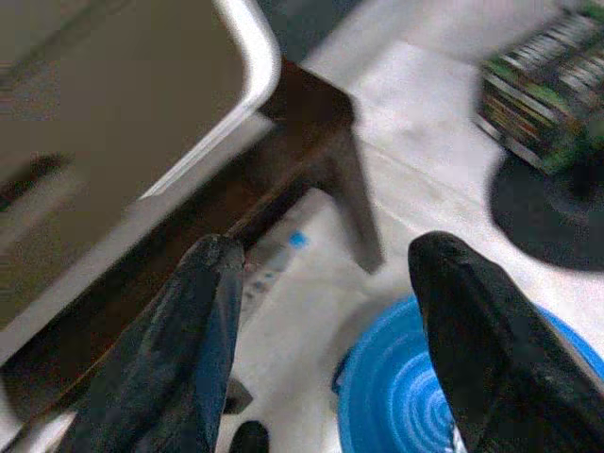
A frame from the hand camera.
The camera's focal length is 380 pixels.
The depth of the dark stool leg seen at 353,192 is 457 millimetres.
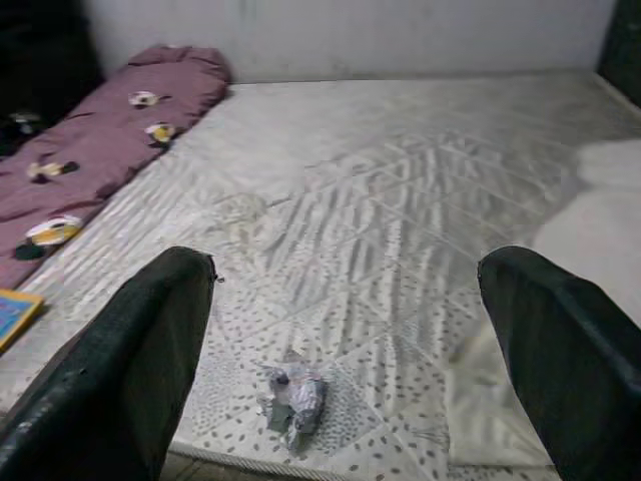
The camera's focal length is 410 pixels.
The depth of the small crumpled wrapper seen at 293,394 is 465 millimetres.
